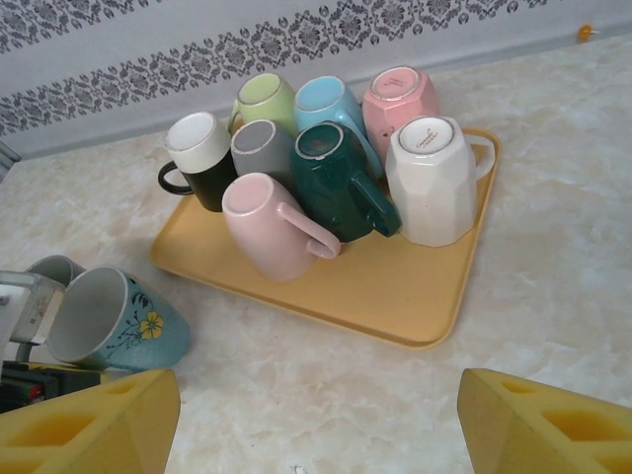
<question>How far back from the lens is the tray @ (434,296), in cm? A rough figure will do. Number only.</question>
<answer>36</answer>
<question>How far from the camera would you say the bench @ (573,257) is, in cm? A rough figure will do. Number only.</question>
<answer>35</answer>
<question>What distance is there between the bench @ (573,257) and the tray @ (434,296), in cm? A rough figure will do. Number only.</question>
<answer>13</answer>
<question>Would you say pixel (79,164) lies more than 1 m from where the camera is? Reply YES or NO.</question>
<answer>NO.</answer>
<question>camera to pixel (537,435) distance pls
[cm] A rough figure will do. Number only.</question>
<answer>6</answer>
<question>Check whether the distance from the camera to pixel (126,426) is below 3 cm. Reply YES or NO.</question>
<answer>NO.</answer>
